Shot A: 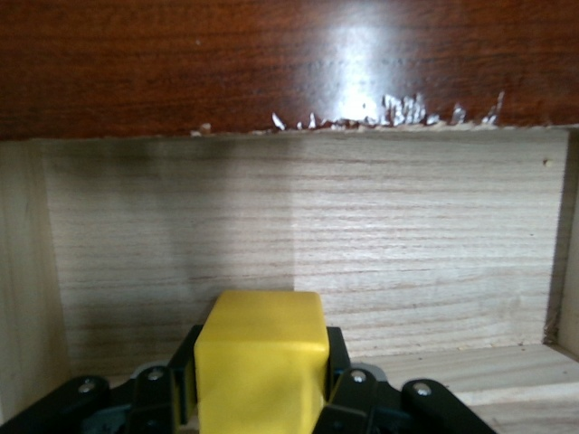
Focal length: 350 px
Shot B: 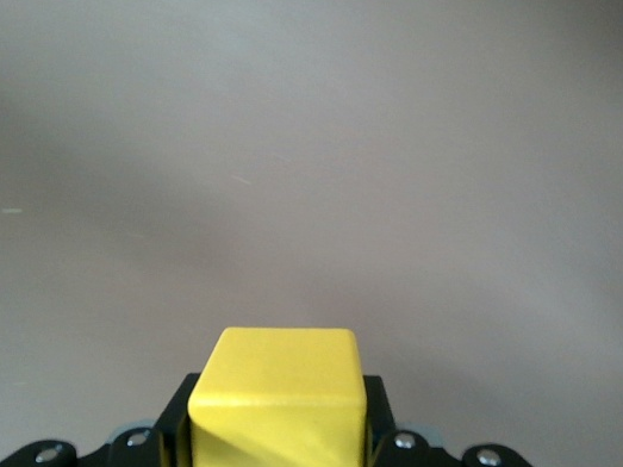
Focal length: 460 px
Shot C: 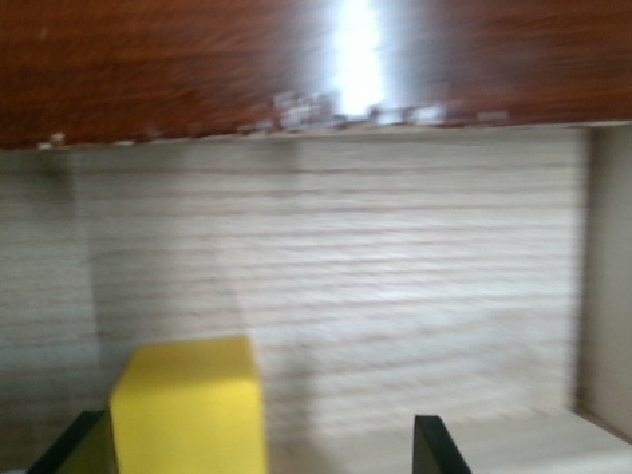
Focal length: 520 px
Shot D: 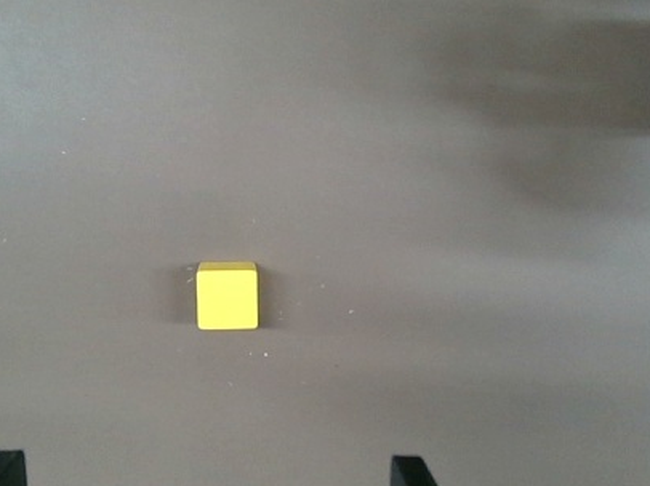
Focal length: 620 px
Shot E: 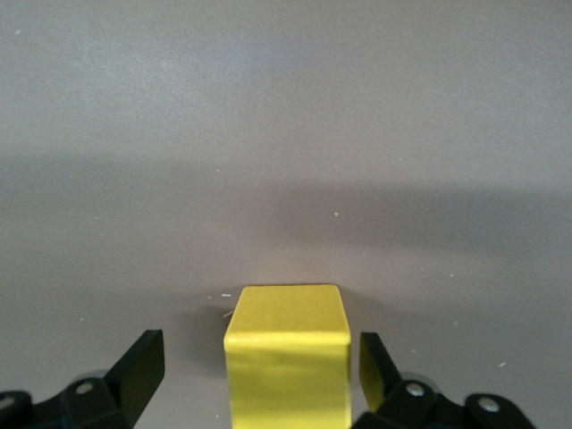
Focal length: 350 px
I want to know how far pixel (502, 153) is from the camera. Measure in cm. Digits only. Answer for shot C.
22.9

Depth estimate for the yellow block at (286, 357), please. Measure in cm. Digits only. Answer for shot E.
13.5

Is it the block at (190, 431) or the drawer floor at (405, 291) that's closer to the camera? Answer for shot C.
block

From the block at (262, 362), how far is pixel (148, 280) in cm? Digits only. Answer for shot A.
9.8

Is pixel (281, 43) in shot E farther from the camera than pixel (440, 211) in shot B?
no

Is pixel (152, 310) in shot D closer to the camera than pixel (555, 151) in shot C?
no

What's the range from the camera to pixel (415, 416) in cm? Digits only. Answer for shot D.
59.2

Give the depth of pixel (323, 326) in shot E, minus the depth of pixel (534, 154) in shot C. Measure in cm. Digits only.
-9.0

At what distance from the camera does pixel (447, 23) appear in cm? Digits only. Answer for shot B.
31.3

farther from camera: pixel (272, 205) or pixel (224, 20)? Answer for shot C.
pixel (272, 205)

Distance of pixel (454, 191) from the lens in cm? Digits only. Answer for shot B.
32.8

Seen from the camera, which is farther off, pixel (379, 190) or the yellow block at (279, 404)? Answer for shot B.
pixel (379, 190)

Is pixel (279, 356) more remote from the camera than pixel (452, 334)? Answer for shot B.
no

